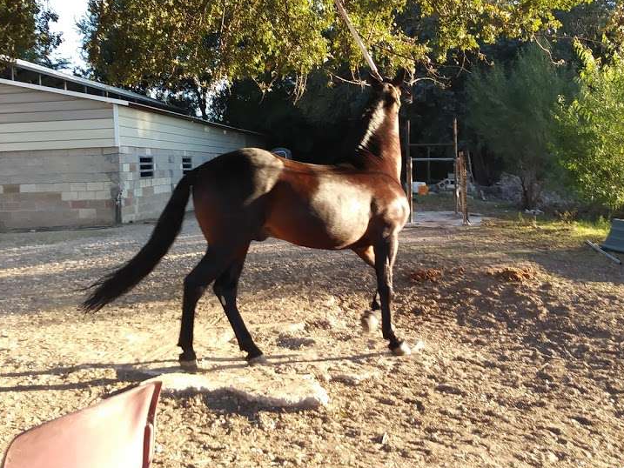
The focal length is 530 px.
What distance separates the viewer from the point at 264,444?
10.1 ft

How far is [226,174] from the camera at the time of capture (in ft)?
13.1

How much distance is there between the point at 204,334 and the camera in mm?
4939

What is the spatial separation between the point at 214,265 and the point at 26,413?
1526mm

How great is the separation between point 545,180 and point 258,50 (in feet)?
40.9

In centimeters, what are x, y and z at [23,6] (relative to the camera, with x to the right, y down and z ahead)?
(-318, -251, 560)

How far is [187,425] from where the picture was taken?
3.28 metres

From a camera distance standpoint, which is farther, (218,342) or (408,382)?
(218,342)

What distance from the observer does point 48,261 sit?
9.13 m

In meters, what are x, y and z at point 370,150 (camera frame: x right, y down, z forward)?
(0.56, -0.82, 5.15)

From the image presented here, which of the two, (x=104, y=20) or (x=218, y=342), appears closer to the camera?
(x=218, y=342)

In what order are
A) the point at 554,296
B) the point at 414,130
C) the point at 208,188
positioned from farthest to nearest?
1. the point at 414,130
2. the point at 554,296
3. the point at 208,188

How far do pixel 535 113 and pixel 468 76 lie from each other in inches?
233

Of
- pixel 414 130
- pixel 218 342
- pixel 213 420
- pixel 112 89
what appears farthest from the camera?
pixel 414 130

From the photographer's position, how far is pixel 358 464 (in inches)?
115

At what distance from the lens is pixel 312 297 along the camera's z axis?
20.7ft

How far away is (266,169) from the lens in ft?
13.4

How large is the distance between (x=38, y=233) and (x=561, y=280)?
11.6 m

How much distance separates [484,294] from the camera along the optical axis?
6377mm

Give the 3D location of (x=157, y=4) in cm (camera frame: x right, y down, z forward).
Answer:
(-198, -294, 658)

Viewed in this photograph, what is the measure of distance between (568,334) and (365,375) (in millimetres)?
2242

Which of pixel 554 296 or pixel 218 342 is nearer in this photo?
pixel 218 342

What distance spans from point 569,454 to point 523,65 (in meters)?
15.6
